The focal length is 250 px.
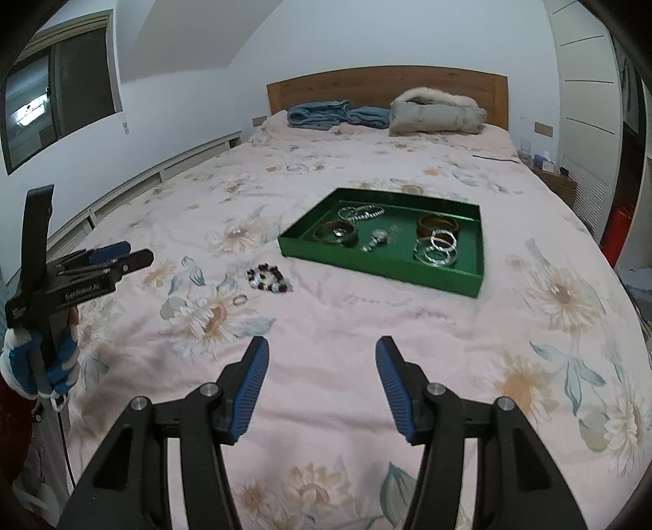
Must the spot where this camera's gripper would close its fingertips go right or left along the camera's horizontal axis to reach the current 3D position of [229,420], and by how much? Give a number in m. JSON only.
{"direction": "left", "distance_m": 0.030}

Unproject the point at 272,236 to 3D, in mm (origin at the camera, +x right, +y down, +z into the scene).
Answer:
(-91, -69, 443)

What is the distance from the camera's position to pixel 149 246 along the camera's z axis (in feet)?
1.699

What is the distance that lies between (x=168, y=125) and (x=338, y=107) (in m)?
1.287

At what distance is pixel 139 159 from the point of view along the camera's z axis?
1289mm

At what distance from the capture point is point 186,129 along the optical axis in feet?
5.126

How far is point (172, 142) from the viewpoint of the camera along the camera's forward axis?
1.496 m

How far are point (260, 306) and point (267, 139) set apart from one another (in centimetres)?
151.8

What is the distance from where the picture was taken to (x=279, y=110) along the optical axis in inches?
69.77

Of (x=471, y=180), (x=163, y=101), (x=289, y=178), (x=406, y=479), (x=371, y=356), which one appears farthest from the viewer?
(x=163, y=101)

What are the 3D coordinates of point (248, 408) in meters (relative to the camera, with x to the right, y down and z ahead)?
(-0.027, 0.049, 0.080)

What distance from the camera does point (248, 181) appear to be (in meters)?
0.782

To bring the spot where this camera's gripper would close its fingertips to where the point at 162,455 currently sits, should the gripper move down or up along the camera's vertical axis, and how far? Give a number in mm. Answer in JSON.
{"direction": "down", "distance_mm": 22}

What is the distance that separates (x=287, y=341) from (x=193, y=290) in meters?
0.187

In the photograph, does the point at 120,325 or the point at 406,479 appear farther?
the point at 120,325

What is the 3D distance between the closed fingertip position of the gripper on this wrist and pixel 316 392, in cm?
11.3

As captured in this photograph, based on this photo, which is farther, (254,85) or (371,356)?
(254,85)

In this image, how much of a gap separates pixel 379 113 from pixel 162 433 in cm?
165.0

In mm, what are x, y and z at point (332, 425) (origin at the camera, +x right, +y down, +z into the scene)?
(9, 130, 188)

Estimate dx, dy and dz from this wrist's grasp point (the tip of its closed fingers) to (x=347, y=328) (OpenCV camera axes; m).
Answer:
(0.026, 0.022, 0.138)

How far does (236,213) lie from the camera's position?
56.5 centimetres

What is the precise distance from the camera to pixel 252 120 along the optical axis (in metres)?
1.964

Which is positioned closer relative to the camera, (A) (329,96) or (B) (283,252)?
(B) (283,252)

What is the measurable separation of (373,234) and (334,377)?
0.241 meters

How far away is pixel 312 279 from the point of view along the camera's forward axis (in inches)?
13.33

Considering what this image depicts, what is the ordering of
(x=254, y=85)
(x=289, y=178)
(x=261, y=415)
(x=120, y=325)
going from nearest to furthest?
(x=261, y=415) → (x=120, y=325) → (x=289, y=178) → (x=254, y=85)

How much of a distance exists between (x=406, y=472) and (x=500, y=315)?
20.0cm
